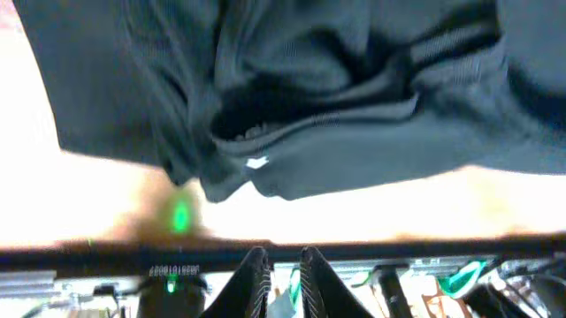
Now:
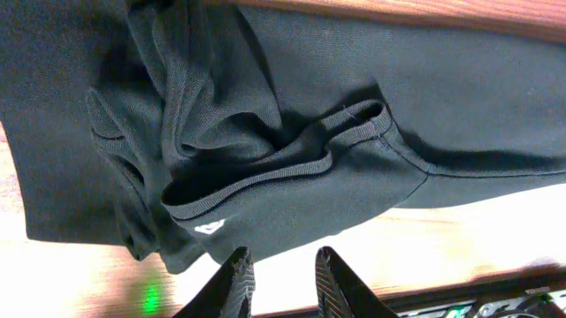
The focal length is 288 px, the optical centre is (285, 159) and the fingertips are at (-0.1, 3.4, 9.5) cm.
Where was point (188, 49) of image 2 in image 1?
out of view
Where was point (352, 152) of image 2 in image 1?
[439, 96]
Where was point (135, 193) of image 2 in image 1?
[176, 113]
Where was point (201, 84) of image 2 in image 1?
out of view
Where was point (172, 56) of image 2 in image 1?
out of view
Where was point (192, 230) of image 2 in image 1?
[237, 162]
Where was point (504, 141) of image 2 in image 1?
out of view
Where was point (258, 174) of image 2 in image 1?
[326, 113]
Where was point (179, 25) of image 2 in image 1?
out of view
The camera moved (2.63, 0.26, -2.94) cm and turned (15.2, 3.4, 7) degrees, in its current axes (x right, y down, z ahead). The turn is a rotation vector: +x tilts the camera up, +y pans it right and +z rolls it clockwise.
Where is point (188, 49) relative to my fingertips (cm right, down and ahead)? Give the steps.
In image 1: out of view, so can't triangulate
Depth by eye ≈ 13.0 cm
Right of the camera = (x − centre x) × depth ÷ focal length = (188 − 285) × 13.0 ÷ 288 = -4.4 cm
Down from the camera = (y − centre y) × depth ÷ focal length = (49 − 159) × 13.0 ÷ 288 = -5.0 cm
From the fingertips = (right, down, depth) − fingertips = (-4.4, -5.0, 13.0) − (-0.1, 3.4, 9.5) = (-4.3, -8.4, 3.5) cm
Between the fingers? no
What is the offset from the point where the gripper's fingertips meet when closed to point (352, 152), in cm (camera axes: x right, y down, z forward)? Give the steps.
In image 1: (439, 96)
Lens distortion: small
With the camera's turn undone = (439, 96) rotated by (-15.2, -3.4, -7) degrees = (410, 158)
Disparity in x = 410 − 352 = 58 px
Pixels from centre = 410 − 285 = 125 px
Depth = (focal length × move right − pixels from centre × move ahead) ÷ disparity = (288 × 2.63 − 125 × (-2.94)) ÷ 58 = (757.44 − (-367.5)) ÷ 58 = 1124.94 ÷ 58 = 19.4 cm
Right of the camera = (x − centre x) × depth ÷ focal length = (352 − 285) × 19.4 ÷ 288 = 4.5 cm
Down from the camera = (y − centre y) × depth ÷ focal length = (152 − 159) × 19.4 ÷ 288 = -0.5 cm
From the fingertips = (right, down, depth) − fingertips = (4.5, -0.5, 19.4) − (-0.1, 3.4, 9.5) = (4.6, -3.9, 9.9) cm
Between the fingers? no
